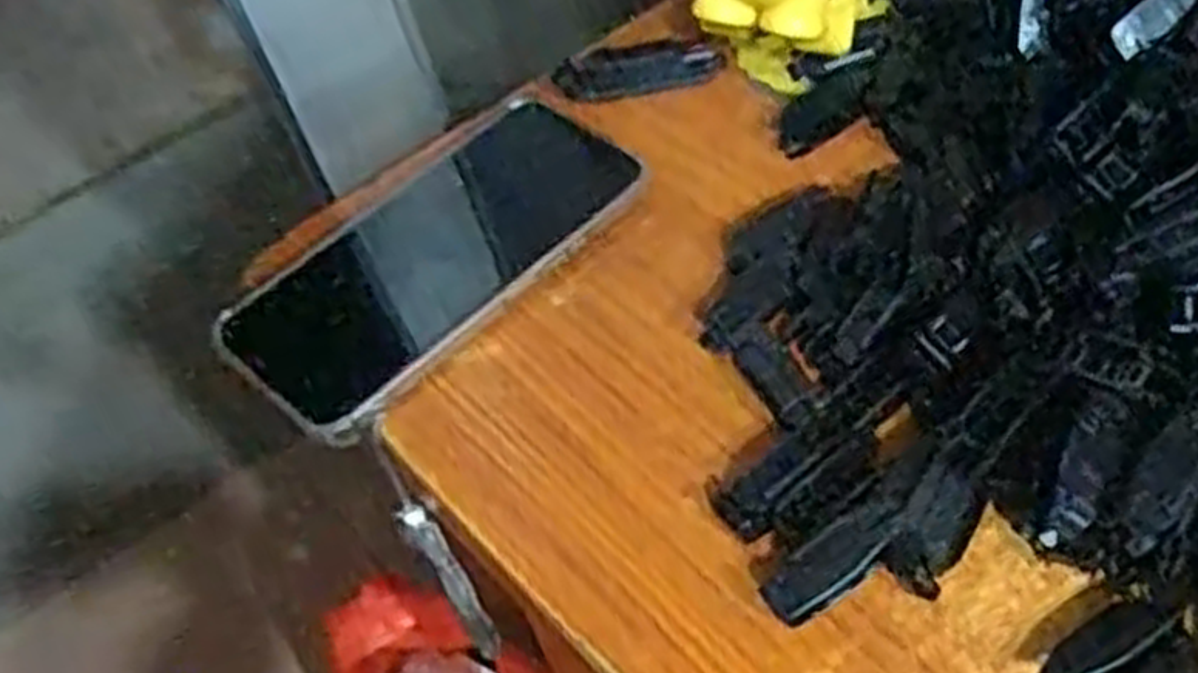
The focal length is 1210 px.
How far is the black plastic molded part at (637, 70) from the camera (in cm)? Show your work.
Endpoints: (552, 81), (723, 58)
Physical span ≈ 7.7 cm
Span in the image = √((723 - 552)² + (81 - 58)²) = 173 px
Distance = focal length × physical span / span in the image = 1210 × 7.7 / 173 = 53.9 cm
